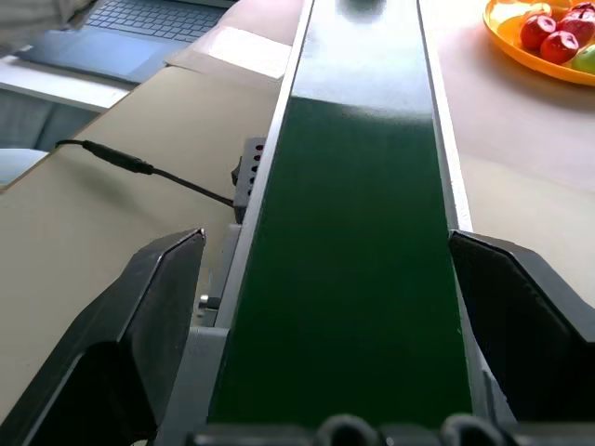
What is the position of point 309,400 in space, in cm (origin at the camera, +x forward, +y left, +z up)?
(9.7, -0.3, -4.7)

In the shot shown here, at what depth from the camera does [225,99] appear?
11.60 inches

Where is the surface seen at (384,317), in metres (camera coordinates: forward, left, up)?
(0.109, -0.026, -0.028)

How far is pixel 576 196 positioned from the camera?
24.9 cm

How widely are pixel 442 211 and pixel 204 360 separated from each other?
9.6 centimetres

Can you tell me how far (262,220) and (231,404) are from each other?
0.061m

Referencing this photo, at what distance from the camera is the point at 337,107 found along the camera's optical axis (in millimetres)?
165

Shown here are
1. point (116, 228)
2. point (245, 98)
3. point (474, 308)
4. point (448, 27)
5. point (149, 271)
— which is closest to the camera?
point (149, 271)

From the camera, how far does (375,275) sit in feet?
0.386

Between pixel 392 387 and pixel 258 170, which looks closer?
pixel 392 387

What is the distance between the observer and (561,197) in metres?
0.248

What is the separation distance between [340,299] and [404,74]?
0.413 feet

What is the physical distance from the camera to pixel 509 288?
0.074 metres

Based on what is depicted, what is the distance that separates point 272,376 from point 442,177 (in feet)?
0.326

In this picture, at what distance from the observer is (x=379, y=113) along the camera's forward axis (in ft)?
0.536

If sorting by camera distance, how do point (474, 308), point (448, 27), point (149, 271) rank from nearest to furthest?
1. point (149, 271)
2. point (474, 308)
3. point (448, 27)

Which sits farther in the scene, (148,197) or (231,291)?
(148,197)

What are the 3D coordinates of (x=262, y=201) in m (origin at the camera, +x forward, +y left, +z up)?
(0.137, 0.013, 0.009)

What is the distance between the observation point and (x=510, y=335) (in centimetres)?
7.3

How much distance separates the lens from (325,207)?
0.442ft

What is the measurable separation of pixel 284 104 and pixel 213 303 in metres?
0.096

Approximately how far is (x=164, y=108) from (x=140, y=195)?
0.307 ft

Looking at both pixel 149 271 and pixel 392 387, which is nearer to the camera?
pixel 149 271
